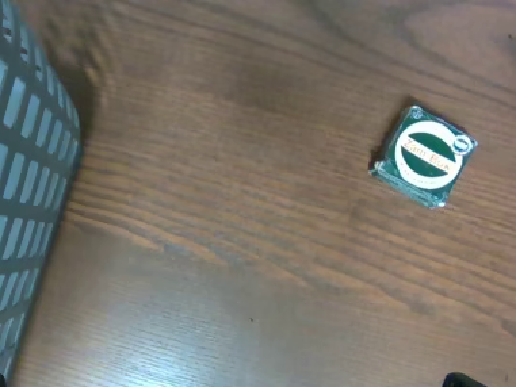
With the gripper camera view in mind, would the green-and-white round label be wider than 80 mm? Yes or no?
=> No
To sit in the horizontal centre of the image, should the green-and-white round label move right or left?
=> left
